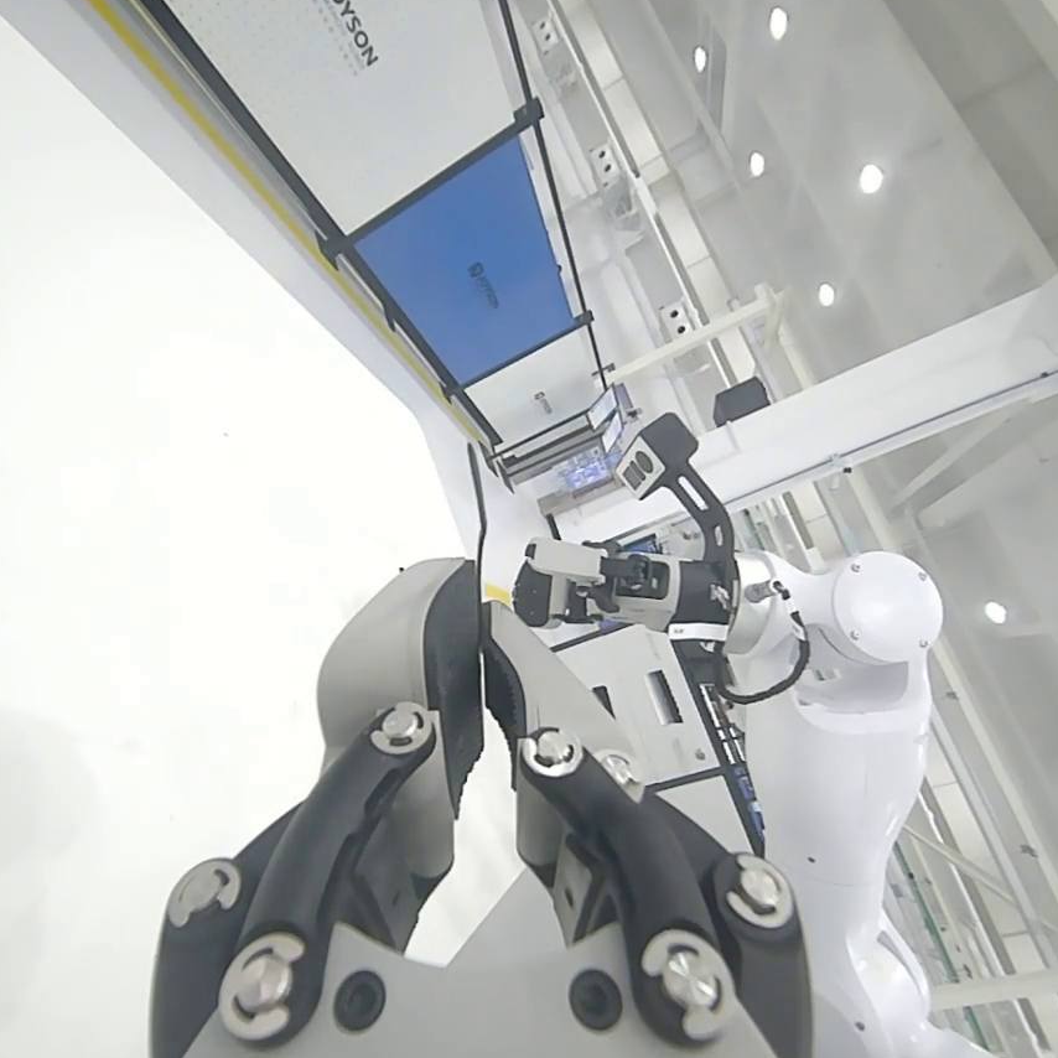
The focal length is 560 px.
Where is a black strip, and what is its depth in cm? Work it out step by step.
Location: (528, 114)
Edges: (346, 248), (540, 107)
Span in the image = √((540 - 346)² + (248 - 107)²) = 240 px
Real span ≈ 90.6 cm
Distance from the camera = focal length × real span / span in the image = 560 × 90.6 / 240 = 211.4 cm
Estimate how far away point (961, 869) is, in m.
4.147
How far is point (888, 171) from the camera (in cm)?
308.6
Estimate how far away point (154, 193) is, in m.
0.377
